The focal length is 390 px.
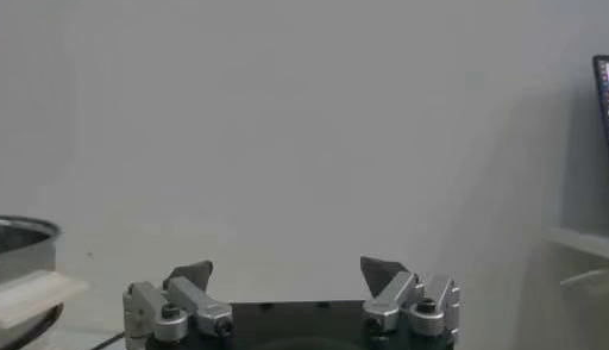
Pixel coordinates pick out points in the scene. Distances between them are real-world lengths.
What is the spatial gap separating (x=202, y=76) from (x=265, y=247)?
0.265 metres

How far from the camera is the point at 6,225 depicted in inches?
15.90

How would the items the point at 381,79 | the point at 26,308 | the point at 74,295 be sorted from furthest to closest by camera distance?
the point at 381,79 > the point at 74,295 > the point at 26,308

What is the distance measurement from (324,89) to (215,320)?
1.480ft

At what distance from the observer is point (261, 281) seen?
0.586 meters

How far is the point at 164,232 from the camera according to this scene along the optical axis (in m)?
0.585

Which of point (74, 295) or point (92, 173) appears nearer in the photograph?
point (74, 295)

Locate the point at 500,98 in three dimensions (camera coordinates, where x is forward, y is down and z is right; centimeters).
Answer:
(55.5, -10.5, 26.6)

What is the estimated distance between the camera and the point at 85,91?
569 millimetres

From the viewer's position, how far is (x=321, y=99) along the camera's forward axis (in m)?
0.556

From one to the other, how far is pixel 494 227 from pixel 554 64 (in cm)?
23.5

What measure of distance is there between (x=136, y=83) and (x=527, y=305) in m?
0.657

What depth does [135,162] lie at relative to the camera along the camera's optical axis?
57.8cm

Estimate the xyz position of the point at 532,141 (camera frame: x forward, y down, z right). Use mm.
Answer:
(561, -46, 313)

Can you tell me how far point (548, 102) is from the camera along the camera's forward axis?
1.825ft

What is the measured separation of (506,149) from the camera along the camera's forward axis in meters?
0.562

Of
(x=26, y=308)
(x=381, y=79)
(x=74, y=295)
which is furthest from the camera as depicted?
(x=381, y=79)

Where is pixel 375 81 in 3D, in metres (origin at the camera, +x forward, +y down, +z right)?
(0.553, -0.129, 0.097)

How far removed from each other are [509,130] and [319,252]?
31.5cm

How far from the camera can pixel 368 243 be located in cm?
57.6

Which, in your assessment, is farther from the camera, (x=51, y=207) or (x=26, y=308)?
(x=51, y=207)

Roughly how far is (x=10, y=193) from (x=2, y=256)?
0.433m
